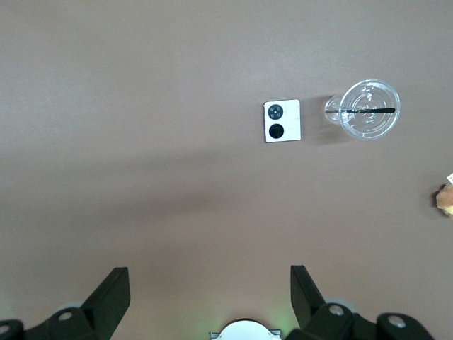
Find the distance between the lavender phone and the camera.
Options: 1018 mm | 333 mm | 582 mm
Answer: 582 mm
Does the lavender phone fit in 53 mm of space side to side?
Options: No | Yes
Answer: No
